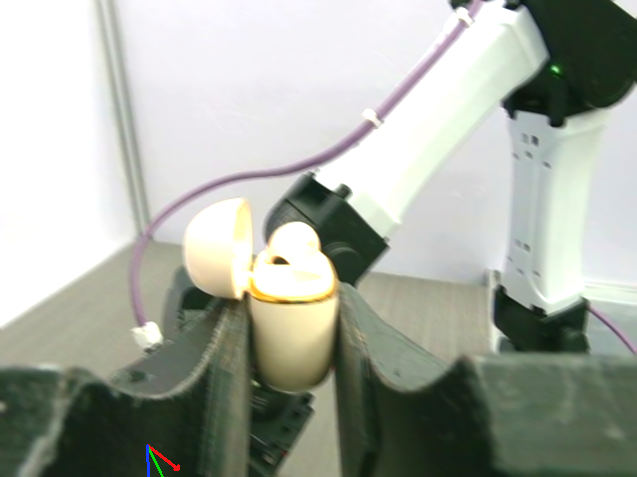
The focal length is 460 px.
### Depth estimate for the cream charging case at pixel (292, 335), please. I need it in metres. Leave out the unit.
0.109

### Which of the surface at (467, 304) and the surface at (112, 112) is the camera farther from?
surface at (112, 112)

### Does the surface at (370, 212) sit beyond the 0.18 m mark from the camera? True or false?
true

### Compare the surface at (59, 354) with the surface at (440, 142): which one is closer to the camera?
surface at (440, 142)

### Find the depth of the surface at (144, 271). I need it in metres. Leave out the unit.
0.835

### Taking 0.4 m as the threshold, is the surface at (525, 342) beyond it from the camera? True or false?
true

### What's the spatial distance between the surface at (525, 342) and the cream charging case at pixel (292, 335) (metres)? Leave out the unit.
0.438

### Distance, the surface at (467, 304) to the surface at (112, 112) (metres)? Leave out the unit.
0.753

